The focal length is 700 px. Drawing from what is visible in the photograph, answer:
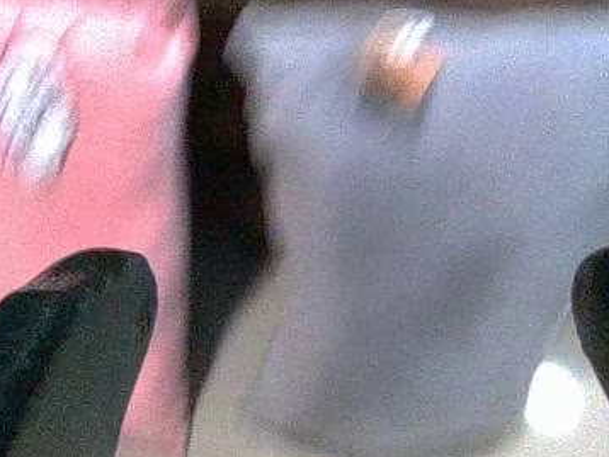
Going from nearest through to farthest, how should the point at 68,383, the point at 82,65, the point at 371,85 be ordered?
the point at 68,383 → the point at 371,85 → the point at 82,65

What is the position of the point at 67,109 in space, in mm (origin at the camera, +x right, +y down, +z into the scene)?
(-155, -78, 449)

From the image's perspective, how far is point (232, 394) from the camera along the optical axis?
0.665 meters

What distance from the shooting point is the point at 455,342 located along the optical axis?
1.497 ft

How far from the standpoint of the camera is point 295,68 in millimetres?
382

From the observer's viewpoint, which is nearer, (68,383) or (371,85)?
(68,383)

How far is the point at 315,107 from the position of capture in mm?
379

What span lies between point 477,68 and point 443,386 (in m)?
0.227

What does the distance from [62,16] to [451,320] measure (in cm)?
32.4

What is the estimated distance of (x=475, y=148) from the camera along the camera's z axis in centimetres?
38.5

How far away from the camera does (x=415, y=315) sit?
44.0 centimetres

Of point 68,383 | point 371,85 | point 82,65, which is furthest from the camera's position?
point 82,65

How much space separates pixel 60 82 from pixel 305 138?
17.7 cm

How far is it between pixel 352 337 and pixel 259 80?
0.181m

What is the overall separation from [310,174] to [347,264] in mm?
65

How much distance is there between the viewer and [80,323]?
0.076 m

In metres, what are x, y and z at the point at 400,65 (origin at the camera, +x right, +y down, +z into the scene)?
(0.052, -0.089, 0.373)

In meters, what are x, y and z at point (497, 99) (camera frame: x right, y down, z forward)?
(0.109, -0.073, 0.385)

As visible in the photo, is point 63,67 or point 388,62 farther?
point 63,67

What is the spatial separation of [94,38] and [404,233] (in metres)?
0.236

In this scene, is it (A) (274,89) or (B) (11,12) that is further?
(B) (11,12)

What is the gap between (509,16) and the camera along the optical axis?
1.436 ft

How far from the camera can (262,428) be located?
64.8 centimetres
